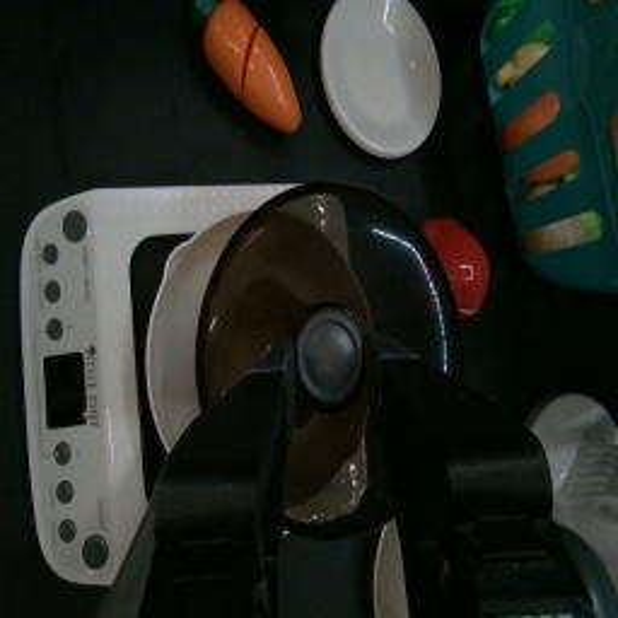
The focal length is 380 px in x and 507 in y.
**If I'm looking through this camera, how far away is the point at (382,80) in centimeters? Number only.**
28.1

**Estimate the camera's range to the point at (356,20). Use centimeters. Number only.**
27.8

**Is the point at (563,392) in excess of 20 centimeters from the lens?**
yes

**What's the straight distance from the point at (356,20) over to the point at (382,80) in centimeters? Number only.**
3.8

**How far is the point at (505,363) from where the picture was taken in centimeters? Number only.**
31.2

